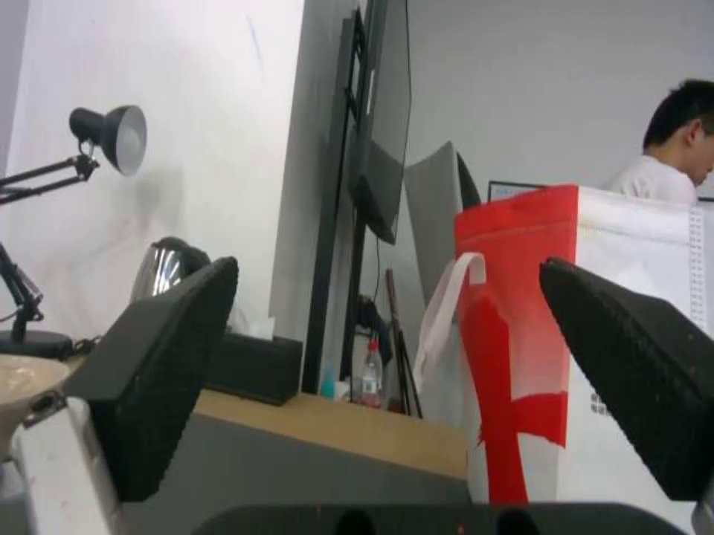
distance from camera to the takeout bag @ (x=526, y=319)?

31.0 cm

distance from camera to the spot at (x=330, y=96)?

119.3 cm

distance from camera to the spot at (x=593, y=217)?

29.4 cm

distance from camera to the spot at (x=300, y=293)?

110.0 cm

distance from camera to the spot at (x=482, y=326)?

35.4 cm

distance from camera to the spot at (x=443, y=482)?

55.5 cm

